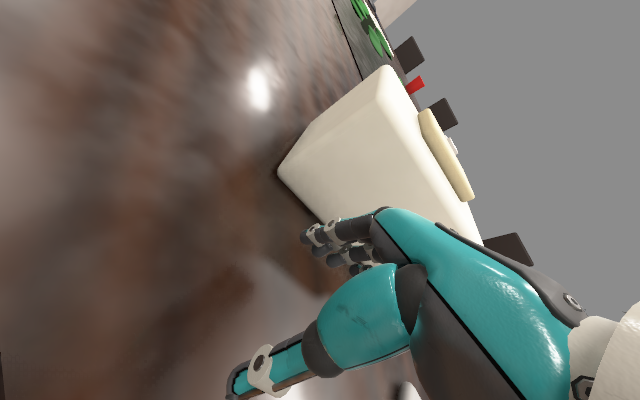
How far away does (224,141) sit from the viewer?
171 mm

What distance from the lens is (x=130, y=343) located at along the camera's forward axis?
9.3 centimetres

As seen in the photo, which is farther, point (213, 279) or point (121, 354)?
point (213, 279)

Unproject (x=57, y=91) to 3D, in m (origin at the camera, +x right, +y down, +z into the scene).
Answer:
(-0.123, -0.051, 0.107)

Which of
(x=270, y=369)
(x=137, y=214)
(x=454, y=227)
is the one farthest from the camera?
(x=454, y=227)

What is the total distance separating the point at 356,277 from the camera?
0.062 m

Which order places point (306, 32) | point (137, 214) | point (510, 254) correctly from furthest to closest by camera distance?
point (510, 254)
point (306, 32)
point (137, 214)

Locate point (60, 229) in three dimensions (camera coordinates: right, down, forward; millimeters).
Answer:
(-103, 12, 91)

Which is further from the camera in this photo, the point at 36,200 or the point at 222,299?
the point at 222,299

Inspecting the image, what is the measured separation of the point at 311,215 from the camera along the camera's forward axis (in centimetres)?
21.5

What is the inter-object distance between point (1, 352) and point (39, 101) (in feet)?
0.325

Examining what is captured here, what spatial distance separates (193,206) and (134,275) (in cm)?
4.5

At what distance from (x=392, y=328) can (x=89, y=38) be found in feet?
0.663

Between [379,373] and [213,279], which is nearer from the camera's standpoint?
[213,279]

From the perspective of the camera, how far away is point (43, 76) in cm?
10.5

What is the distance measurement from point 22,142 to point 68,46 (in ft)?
0.205

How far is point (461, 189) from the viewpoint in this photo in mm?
197

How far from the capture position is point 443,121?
342.8 centimetres

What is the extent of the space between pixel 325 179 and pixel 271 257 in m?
0.073

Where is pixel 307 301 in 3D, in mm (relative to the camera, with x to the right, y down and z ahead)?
(-9, 76, 171)

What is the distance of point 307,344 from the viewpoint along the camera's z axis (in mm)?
62

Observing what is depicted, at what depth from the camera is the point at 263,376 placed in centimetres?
6.7

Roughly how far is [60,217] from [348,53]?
665mm
